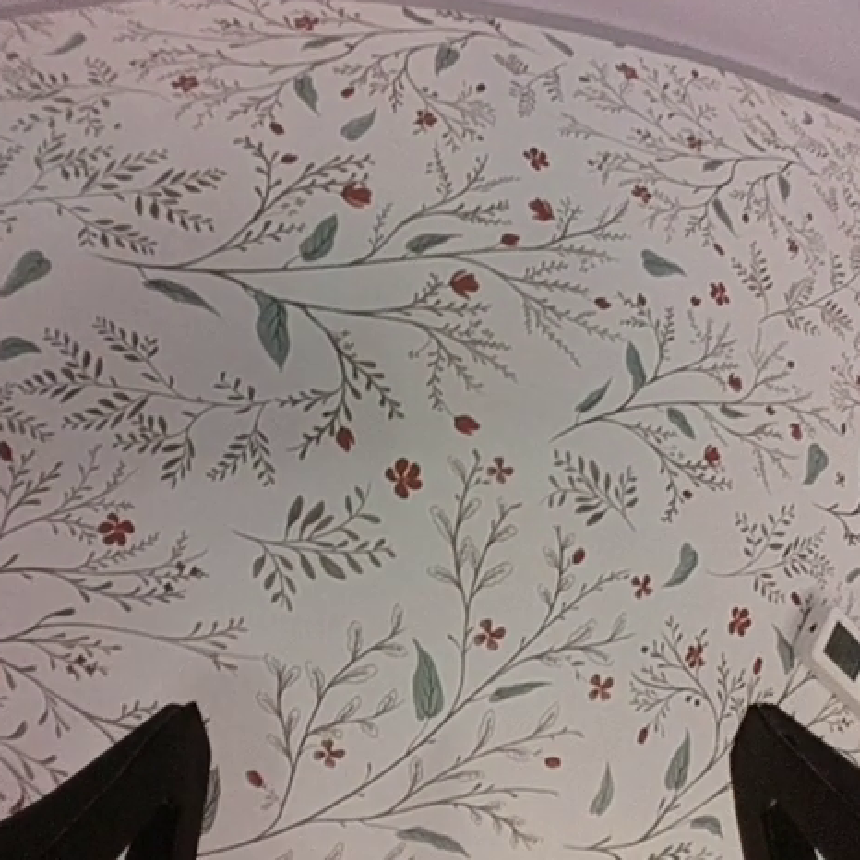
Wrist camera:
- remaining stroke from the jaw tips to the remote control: 6 inches
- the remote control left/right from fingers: Right by 8 inches
